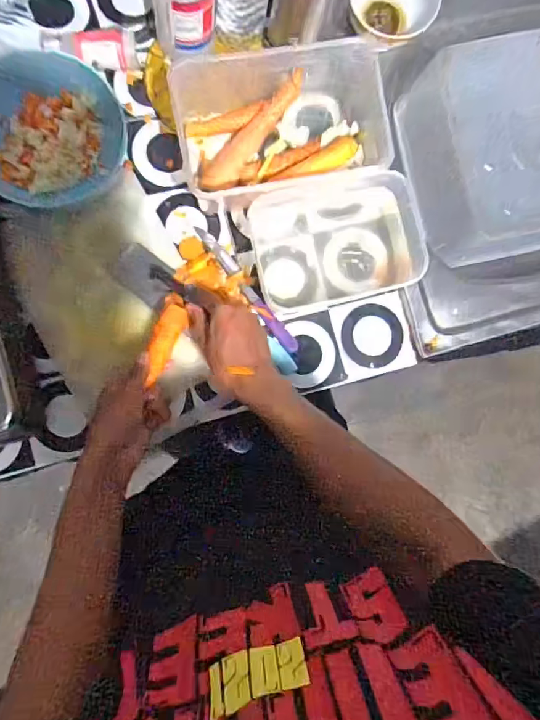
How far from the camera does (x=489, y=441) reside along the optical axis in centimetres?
146.1

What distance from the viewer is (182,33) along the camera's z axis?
21.24 inches

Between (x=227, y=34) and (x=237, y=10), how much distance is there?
2.9cm

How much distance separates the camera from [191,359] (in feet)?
2.039

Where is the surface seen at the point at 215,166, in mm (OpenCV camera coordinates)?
(-68, -243, 567)

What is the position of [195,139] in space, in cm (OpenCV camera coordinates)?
(-9.3, -27.5, 56.4)

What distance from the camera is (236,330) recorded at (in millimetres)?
495

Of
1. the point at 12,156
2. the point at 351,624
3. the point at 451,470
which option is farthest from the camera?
the point at 451,470

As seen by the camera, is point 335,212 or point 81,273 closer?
point 81,273

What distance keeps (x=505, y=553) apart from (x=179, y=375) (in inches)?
54.50

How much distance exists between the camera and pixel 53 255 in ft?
1.753

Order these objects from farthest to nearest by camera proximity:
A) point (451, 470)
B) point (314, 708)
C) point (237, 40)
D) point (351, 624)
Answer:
point (451, 470), point (237, 40), point (351, 624), point (314, 708)

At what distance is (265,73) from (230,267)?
244 millimetres

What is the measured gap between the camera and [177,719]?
0.221 metres

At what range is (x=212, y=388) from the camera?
58.1cm

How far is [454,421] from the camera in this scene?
1.472m

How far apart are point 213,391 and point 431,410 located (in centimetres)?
108.5

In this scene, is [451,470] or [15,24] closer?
[15,24]

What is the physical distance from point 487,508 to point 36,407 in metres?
1.423

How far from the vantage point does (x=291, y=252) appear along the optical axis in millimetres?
573

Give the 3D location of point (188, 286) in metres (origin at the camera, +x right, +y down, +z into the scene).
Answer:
(-0.103, -0.094, 0.574)

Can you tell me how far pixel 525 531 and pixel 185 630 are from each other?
1523 millimetres
